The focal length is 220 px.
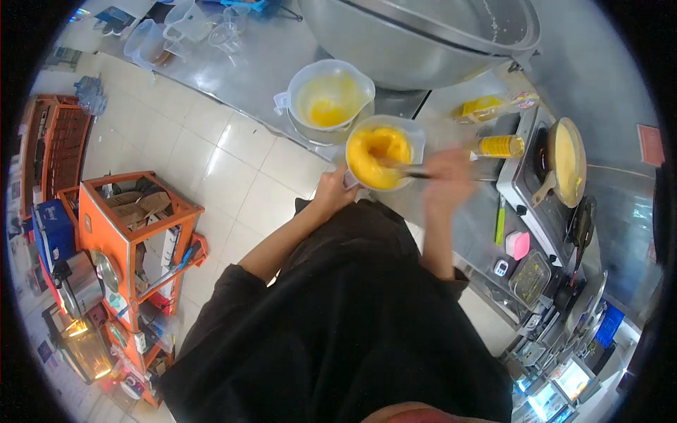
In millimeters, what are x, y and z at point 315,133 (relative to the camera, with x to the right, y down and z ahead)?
(-60, -219, 534)

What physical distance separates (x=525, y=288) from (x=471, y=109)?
34.75 inches

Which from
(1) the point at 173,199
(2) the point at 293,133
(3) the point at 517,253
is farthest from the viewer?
(1) the point at 173,199

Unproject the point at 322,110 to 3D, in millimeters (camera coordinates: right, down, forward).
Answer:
(-43, -288, 531)

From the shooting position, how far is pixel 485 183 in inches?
24.31

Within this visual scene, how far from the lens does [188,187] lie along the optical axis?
4.484 ft

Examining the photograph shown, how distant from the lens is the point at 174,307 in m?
1.411

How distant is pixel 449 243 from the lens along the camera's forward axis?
0.310 metres

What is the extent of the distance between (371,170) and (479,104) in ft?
1.355

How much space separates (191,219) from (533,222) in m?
1.951

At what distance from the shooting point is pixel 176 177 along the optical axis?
133.5 centimetres

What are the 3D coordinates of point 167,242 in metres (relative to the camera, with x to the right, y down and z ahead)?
(-1.181, 0.170, 1.140)

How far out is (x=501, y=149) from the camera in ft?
1.579

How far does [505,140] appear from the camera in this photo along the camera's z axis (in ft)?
1.496

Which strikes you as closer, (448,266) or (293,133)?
(448,266)

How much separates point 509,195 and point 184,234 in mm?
1885

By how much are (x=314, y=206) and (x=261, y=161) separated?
3.631ft

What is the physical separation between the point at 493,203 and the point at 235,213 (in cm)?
151.3

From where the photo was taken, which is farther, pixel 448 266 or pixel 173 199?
pixel 173 199

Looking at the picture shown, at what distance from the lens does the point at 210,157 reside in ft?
4.404

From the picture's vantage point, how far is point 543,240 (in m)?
0.601

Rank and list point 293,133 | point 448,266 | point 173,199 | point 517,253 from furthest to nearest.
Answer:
point 173,199
point 517,253
point 293,133
point 448,266
